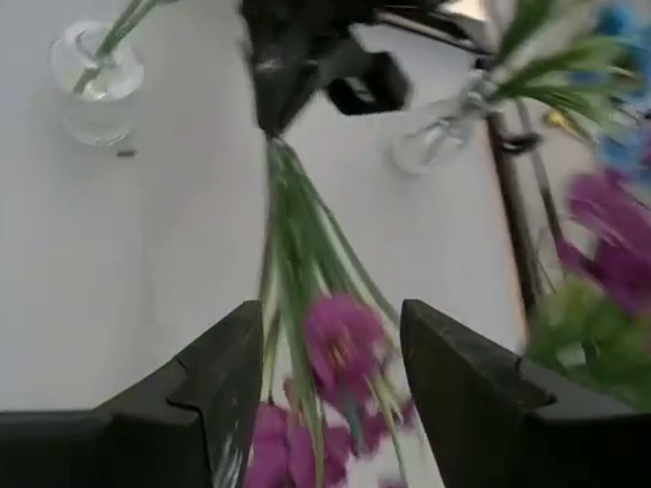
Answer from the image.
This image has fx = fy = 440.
Taking depth into account, point (398,212) and point (388,464) are 0.27m apart.
Between point (216,209) and point (46,218), the one that lies farther from the camera is point (216,209).
In camera coordinates, point (388,464) has a depth of 0.43m.
Looking through the camera, point (223,170) is about 0.43m away.
From the viewpoint of this photo, point (398,212) is 0.52m away.
Point (90,426) sits 0.03m from the camera.
